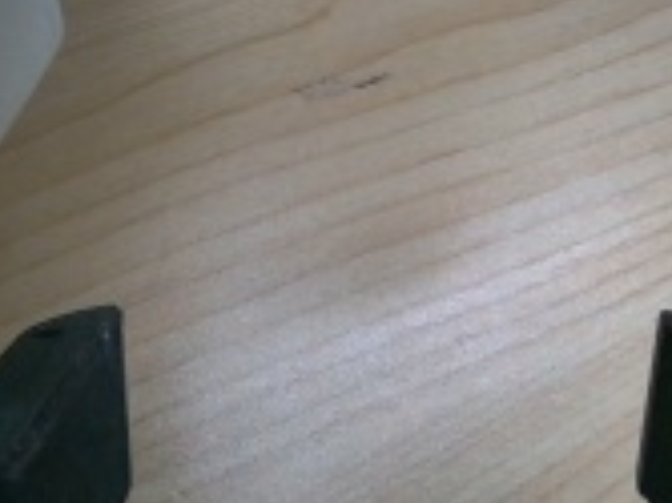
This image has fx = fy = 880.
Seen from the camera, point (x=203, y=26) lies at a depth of 0.18 m.
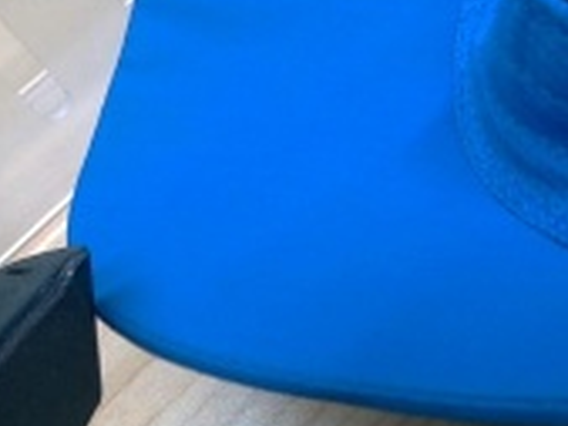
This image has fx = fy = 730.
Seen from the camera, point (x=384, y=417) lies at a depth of 0.15 m.
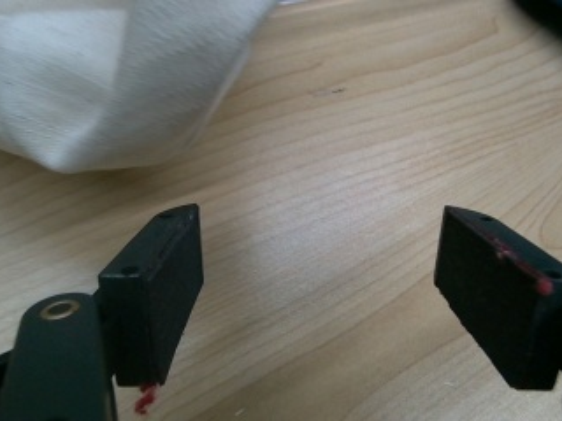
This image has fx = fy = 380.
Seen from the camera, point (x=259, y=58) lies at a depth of 0.19 m.
